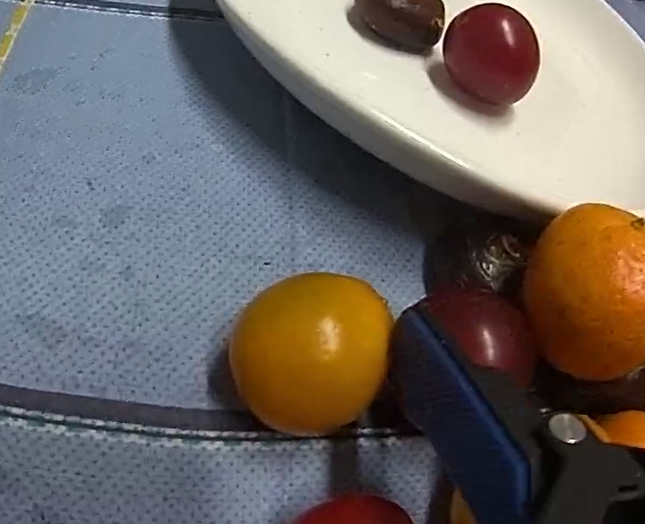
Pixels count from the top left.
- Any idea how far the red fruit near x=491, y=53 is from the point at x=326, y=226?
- 9.3 centimeters
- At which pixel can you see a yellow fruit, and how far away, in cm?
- x=309, y=351, 11.2 centimeters
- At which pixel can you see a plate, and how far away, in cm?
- x=600, y=125, 25.0 centimeters
